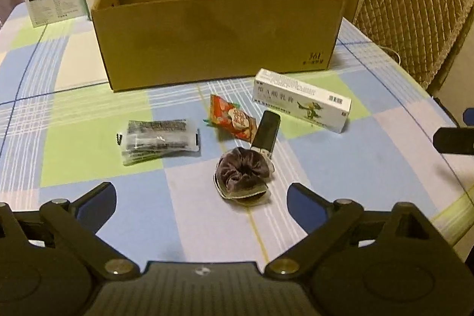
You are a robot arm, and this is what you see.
1. To photograph it on a seamless paper sweep, which of the white carton at pixel x=302, y=100 or the open cardboard box at pixel x=217, y=40 would need the shorter sheet?
The white carton
2. Ranking the objects by how close they appear to the image's bottom edge, closest first, does the dark scrunchie rank above the red snack packet at pixel x=233, y=119?
Yes
